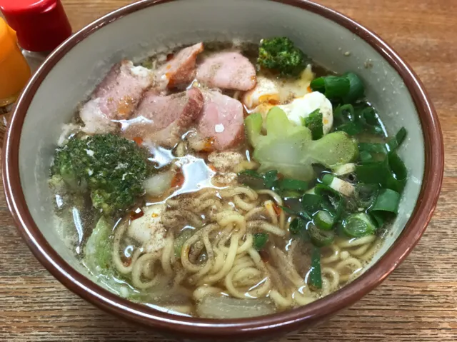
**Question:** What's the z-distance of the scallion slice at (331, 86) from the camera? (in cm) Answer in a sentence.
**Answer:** In this image, the depth of the scallion slice at (331, 86) is roughly 31.6 cm.

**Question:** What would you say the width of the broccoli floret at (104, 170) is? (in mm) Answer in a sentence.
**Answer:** The real-world width of the broccoli floret at (104, 170) is close to 42 mm.

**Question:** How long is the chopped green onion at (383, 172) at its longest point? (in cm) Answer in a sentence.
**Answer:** Lengthwise, the chopped green onion at (383, 172) comes in at around 2.3 cm.

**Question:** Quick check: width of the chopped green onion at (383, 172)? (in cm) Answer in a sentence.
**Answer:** From the image, the width of the chopped green onion at (383, 172) is estimated at 1.6 cm.

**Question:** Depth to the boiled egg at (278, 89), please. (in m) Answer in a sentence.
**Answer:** From where the picture was taken, the boiled egg at (278, 89) is about 0.326 m away.

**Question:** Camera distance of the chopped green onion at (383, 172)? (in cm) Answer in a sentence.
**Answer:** From the viewpoint of this photo, the chopped green onion at (383, 172) is 29.0 cm away.

